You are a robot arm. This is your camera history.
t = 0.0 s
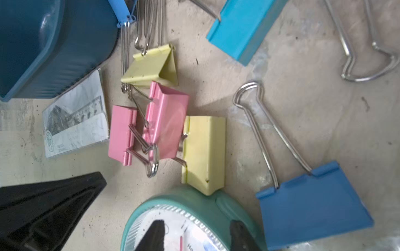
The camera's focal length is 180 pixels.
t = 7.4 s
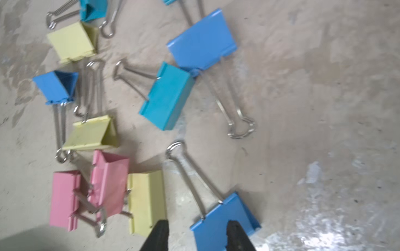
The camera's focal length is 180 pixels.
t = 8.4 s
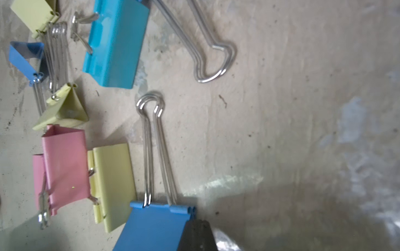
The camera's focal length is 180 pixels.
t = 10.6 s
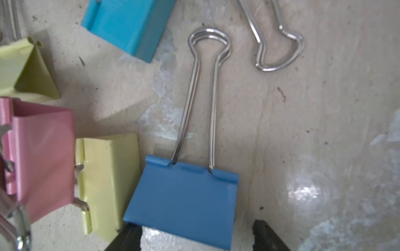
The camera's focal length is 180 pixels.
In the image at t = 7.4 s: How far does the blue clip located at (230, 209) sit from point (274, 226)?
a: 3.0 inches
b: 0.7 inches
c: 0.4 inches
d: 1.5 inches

d

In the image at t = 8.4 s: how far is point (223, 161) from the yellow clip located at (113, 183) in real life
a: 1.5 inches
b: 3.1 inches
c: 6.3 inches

b

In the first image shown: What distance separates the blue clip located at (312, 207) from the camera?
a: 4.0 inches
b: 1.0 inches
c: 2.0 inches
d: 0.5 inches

a

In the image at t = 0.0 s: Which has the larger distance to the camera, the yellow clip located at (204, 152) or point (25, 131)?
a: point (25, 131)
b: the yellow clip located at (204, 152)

a

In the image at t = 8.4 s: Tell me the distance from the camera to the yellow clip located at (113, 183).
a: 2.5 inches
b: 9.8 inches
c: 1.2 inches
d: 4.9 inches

d

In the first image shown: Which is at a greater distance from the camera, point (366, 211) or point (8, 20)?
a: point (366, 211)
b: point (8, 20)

b

